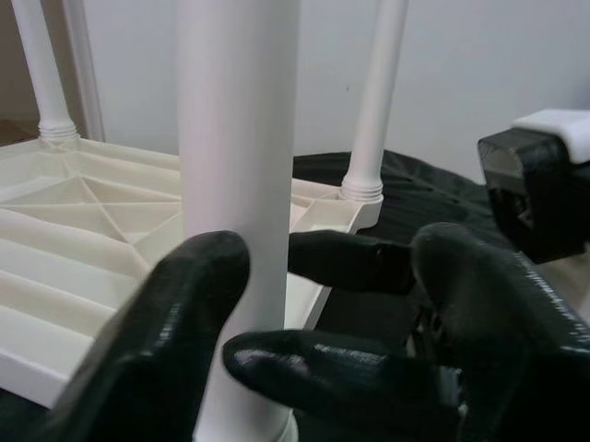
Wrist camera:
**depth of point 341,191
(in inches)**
19.4 inches.

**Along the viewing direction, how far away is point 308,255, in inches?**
6.6 inches.

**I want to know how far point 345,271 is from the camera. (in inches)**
6.8 inches.

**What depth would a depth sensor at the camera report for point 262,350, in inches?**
4.2 inches.

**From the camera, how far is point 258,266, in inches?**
4.5 inches.

